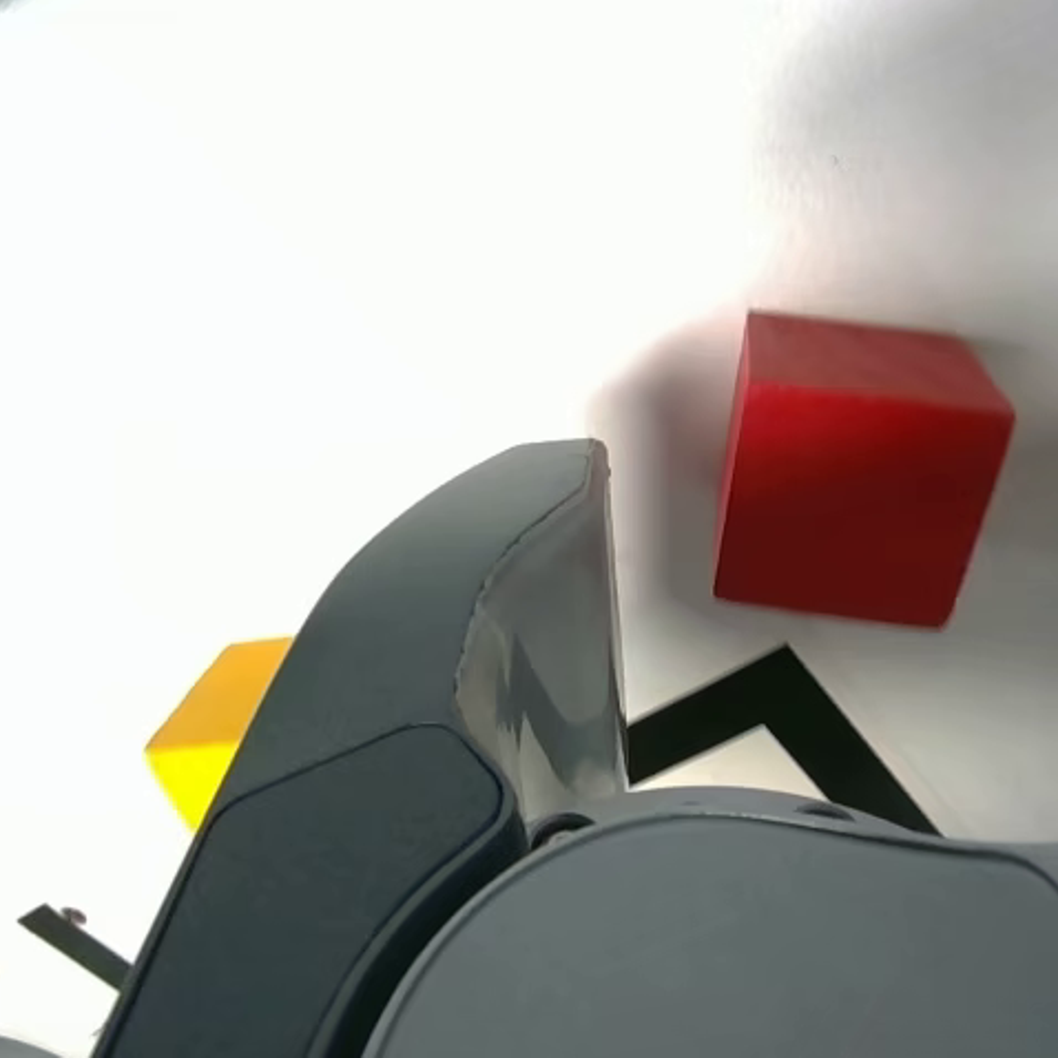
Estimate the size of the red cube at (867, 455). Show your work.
Real size ≈ 5.2 cm
Opposite edges: (845, 614), (885, 329)
Size in the image = sqrt((885 - 845)^2 + (614 - 329)^2) = 288 px
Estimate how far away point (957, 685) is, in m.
0.198
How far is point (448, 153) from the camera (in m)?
0.156
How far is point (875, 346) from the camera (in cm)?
15.0
